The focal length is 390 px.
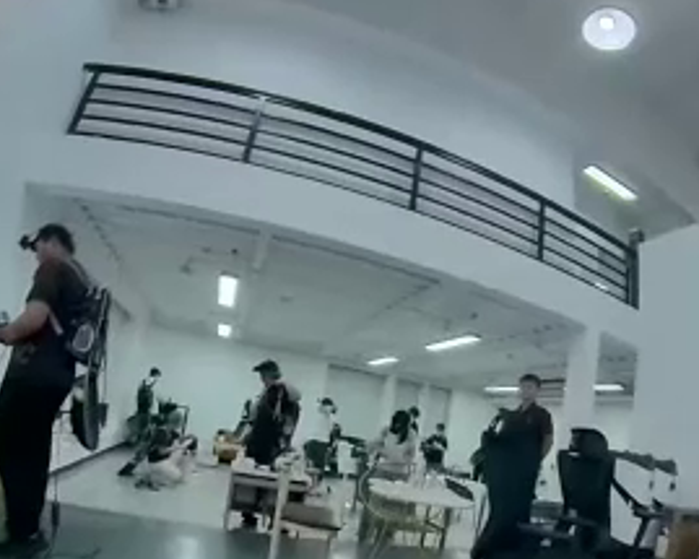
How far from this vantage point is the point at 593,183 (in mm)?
6498

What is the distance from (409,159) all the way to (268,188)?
146.1cm

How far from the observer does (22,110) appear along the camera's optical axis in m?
2.415

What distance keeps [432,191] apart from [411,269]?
3.007 ft

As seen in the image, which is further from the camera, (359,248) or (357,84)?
(357,84)

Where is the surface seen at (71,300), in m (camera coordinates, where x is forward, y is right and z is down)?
(1.760, -1.409, 0.026)

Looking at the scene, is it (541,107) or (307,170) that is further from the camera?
(541,107)

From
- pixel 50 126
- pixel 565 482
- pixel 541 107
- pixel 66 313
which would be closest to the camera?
pixel 66 313

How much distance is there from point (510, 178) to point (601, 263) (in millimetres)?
1504

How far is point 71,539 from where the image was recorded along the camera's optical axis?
1.620 m

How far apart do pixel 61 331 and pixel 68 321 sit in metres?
0.072

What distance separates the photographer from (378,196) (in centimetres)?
376.5

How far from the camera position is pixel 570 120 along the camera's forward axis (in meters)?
5.044

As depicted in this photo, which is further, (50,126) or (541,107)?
(541,107)

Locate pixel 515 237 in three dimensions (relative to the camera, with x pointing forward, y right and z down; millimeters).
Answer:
(4186, 1736, -490)

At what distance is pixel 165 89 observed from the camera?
3.471 metres

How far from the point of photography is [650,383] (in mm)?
3927

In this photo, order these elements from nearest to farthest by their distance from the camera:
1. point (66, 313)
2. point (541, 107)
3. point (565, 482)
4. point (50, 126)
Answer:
point (66, 313), point (565, 482), point (50, 126), point (541, 107)

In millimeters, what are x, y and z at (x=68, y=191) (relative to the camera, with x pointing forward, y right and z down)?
(2837, -2201, -851)

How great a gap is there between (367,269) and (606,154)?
13.357 feet

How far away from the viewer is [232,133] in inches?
138.06

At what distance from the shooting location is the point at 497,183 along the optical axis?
430.7cm

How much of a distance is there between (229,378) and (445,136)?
5052 mm
